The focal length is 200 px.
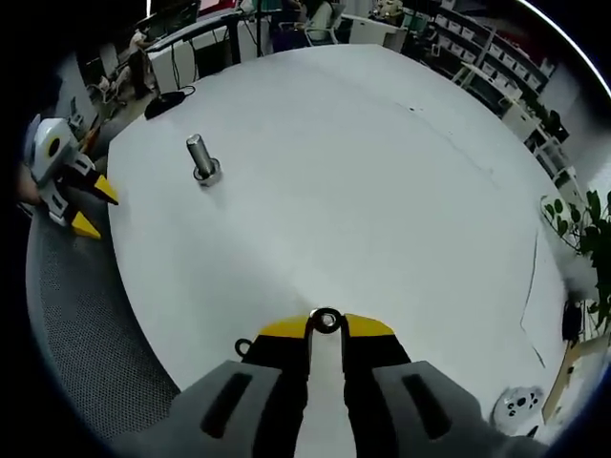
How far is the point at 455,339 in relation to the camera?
0.17 meters

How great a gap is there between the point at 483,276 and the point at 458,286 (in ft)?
0.19

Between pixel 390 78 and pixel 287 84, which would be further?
pixel 390 78

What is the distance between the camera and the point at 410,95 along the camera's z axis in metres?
0.39

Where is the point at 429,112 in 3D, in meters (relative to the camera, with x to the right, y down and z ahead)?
(0.261, -0.271, 0.359)

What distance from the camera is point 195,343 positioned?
14.8 cm

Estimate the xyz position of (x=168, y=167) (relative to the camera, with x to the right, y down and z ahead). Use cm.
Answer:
(-22.7, -9.3, 23.7)

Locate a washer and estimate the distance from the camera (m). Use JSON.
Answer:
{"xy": [326, 320], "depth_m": 0.116}

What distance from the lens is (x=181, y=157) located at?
246 millimetres

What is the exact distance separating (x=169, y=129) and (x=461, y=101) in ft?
2.77

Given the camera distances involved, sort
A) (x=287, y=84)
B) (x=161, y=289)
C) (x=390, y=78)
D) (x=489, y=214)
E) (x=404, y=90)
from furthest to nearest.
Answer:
(x=390, y=78)
(x=404, y=90)
(x=287, y=84)
(x=489, y=214)
(x=161, y=289)

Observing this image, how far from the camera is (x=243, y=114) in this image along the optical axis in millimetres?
296

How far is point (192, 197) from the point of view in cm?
21.7

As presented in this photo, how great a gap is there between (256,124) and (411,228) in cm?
27.4

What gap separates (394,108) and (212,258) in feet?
1.37

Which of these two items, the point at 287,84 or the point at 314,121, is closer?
the point at 314,121

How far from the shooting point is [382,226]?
218mm

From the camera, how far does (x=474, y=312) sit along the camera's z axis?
0.18 m
